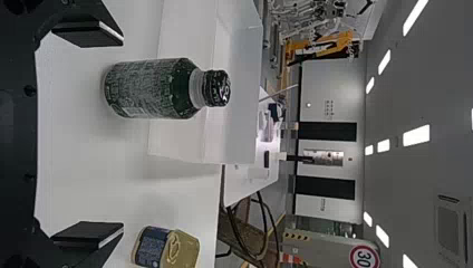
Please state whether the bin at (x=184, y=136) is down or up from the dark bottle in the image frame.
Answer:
down
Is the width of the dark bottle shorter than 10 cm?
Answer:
yes
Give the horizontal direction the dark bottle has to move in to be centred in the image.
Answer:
right
